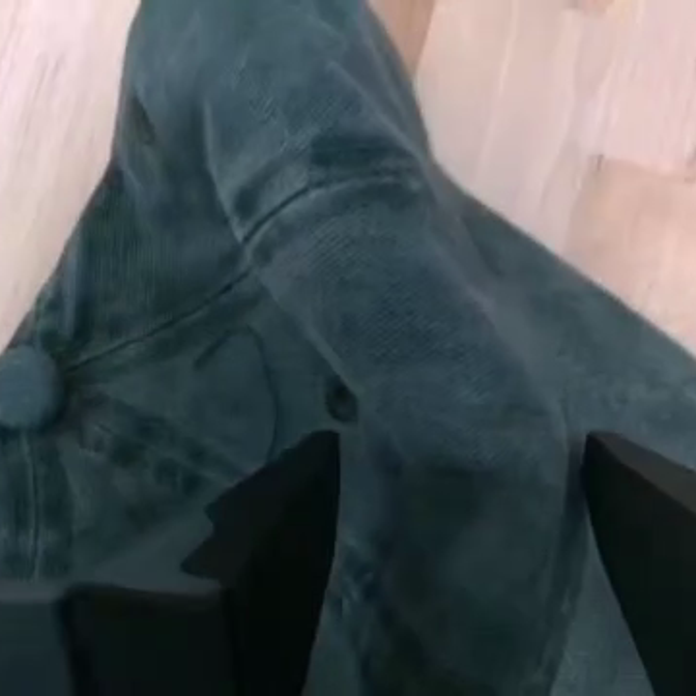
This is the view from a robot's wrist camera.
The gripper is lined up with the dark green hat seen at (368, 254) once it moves 1.6cm to the left and 3.7cm up.
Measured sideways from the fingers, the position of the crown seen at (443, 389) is 0.5cm to the left.
